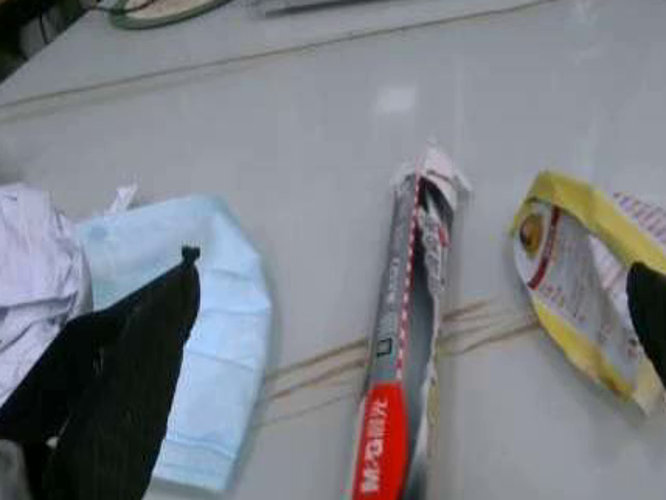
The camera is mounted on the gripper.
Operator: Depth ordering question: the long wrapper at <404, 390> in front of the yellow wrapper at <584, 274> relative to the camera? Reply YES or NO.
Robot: YES
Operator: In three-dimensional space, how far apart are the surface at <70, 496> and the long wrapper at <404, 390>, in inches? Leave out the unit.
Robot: 4.6
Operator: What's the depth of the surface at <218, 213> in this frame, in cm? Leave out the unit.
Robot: 27.2
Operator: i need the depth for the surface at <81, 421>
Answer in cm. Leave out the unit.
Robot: 7.8
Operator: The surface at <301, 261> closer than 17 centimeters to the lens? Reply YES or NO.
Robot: NO
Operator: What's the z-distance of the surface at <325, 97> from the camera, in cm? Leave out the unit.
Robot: 39.7
